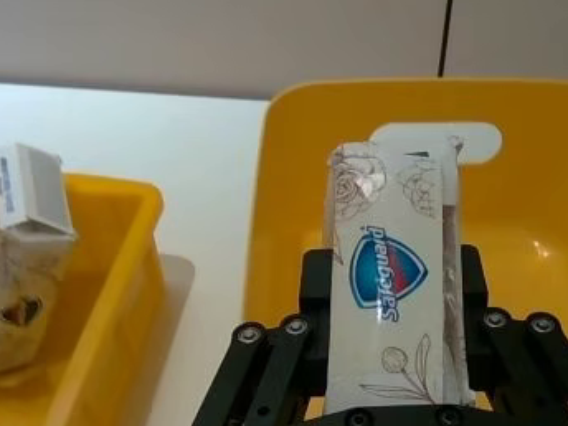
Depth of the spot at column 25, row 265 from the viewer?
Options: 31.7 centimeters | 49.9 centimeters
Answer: 31.7 centimeters
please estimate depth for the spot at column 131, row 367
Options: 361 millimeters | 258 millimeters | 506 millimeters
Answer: 361 millimeters
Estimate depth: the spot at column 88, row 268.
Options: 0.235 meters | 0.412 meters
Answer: 0.412 meters
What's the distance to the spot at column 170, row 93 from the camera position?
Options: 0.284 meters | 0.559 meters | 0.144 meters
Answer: 0.559 meters
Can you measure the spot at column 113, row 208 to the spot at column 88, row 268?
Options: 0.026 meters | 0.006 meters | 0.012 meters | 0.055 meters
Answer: 0.055 meters
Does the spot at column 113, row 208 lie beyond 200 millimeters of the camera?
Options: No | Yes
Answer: Yes
